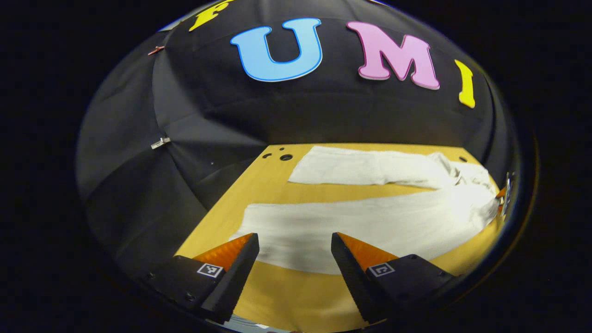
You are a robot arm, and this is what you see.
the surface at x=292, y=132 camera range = 0.61 metres
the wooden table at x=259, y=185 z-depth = 0.47 metres
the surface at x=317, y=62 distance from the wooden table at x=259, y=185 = 0.49 metres
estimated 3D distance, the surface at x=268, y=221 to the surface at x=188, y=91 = 0.73 metres
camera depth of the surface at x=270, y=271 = 0.20 metres
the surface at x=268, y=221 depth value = 0.32 metres
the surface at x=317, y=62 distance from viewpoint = 0.34 metres
